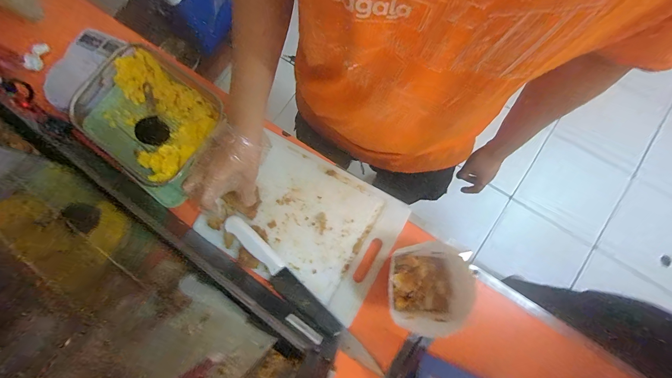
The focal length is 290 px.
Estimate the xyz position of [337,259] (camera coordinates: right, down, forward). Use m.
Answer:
(0.003, 0.127, 0.517)

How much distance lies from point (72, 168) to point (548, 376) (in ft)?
3.167

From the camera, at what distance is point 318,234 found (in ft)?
1.742

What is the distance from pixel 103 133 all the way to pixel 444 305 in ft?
2.463

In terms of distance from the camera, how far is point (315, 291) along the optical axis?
1.652 ft

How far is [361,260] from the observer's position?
1.695 feet

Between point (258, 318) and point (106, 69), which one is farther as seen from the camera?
point (106, 69)

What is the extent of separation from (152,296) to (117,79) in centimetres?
44.5

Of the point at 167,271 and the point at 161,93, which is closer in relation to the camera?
the point at 167,271

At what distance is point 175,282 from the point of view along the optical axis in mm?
512

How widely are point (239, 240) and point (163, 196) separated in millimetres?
167

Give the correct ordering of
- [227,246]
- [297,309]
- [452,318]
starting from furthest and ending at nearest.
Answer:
[227,246]
[297,309]
[452,318]

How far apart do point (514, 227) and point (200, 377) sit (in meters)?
0.913

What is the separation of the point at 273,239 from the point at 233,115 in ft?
0.778

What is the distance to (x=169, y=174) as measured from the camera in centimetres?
52.8

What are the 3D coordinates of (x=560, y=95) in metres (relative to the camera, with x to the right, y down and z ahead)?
(0.331, -0.138, 0.424)

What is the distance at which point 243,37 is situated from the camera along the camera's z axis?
1.309ft

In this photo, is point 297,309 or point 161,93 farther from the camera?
point 161,93

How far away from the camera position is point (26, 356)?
1.326ft

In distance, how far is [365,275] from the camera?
512 mm

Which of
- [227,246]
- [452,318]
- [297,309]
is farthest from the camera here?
[227,246]

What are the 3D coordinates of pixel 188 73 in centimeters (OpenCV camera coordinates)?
(-31.1, -24.3, 60.4)

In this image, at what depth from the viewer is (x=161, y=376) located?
447 millimetres
